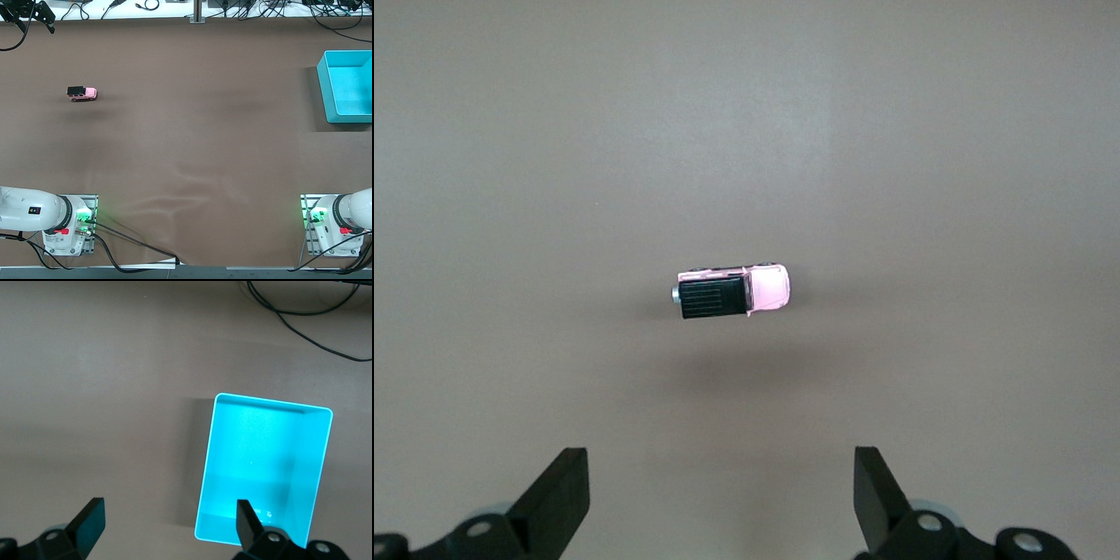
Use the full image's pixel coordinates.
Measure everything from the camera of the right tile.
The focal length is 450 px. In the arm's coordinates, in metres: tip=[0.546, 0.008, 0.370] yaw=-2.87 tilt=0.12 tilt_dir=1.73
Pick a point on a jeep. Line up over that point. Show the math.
Jeep: at (731, 292)
Going straight down, the gripper lands at: (745, 277)
Error right in the image ~ -0.015 m
Error up in the image ~ -0.014 m
Image right, in the arm's axes = (cos(yaw), sin(yaw)) = (cos(-2.87), sin(-2.87)) = (-0.963, -0.268)
Image up, in the arm's axes = (-sin(yaw), cos(yaw)) = (0.268, -0.963)
Move = error right * image right + error up * image up = -0.015 * (-0.963, -0.268) + (-0.014) * (0.268, -0.963) = (0.011, 0.018) m
New position = tip + move = (0.546, 0.008) + (0.011, 0.018) = (0.557, 0.026) m
Distance to move = sqrt(0.011**2 + 0.018**2) = 0.021 m
Already lined up (within 0.02 m)? 0.021 >= 0.02, so no
